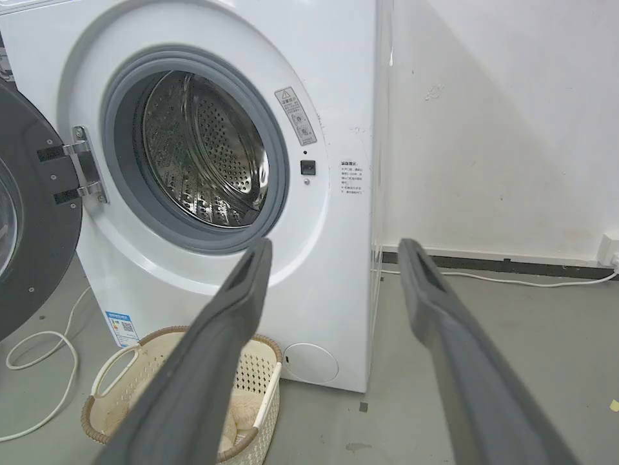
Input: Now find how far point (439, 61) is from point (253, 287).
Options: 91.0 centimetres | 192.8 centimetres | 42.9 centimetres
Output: 91.0 centimetres
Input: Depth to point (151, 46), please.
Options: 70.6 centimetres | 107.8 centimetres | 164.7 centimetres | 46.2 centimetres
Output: 46.2 centimetres
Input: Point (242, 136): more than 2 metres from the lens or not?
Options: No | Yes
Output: No
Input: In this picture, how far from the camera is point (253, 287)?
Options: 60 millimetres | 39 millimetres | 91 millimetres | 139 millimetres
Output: 91 millimetres
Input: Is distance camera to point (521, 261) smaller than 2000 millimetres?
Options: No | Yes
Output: Yes
